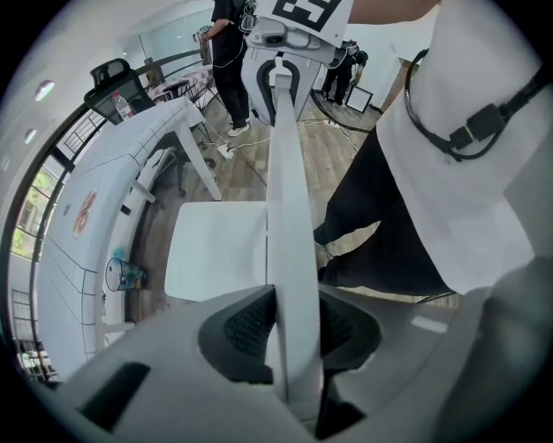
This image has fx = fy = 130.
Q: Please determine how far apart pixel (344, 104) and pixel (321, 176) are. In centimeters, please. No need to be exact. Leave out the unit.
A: 225
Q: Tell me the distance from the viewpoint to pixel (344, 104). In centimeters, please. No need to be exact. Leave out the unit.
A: 197
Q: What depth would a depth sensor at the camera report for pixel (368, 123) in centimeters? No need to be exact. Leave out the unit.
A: 180
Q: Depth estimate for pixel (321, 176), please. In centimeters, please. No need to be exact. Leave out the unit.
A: 118
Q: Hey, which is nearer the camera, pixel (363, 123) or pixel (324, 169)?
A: pixel (324, 169)
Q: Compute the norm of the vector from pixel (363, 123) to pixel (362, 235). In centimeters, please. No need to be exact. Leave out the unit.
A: 218
